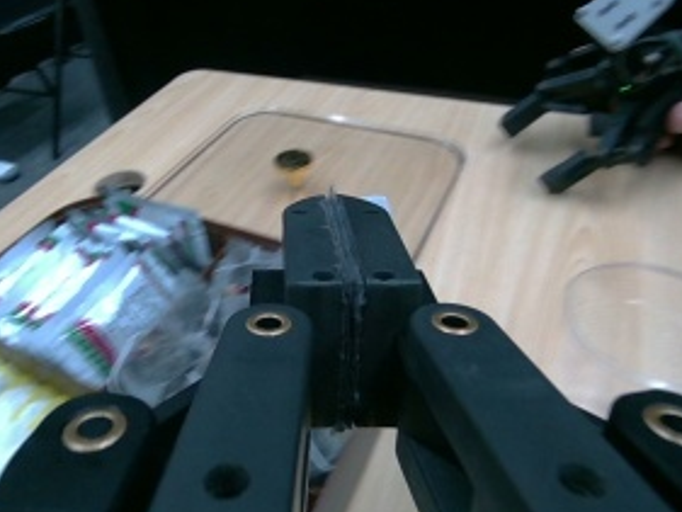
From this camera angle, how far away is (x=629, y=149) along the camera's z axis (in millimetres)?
409

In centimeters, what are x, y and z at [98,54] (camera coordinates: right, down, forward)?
(-71.7, -59.5, 149.2)

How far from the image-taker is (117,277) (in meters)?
0.297

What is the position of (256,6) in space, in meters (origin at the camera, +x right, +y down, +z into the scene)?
(-0.195, -0.569, 1.183)

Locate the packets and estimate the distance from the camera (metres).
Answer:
(83, 292), 0.288 metres

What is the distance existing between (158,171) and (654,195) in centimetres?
43.4

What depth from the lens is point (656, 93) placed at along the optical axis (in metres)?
0.405

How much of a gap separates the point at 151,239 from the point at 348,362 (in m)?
0.253

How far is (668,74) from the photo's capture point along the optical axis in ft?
1.290

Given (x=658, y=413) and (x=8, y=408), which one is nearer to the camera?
(x=658, y=413)

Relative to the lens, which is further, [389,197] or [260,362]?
[389,197]

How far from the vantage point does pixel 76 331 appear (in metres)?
0.266

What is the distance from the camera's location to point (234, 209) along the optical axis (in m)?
0.448

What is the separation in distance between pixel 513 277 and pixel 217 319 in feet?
0.700

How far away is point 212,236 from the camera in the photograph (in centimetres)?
33.7

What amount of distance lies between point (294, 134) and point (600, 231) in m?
0.293

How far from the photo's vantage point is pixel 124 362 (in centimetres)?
24.9

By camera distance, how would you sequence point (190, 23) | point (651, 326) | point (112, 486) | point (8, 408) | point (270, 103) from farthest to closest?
point (190, 23)
point (270, 103)
point (651, 326)
point (8, 408)
point (112, 486)
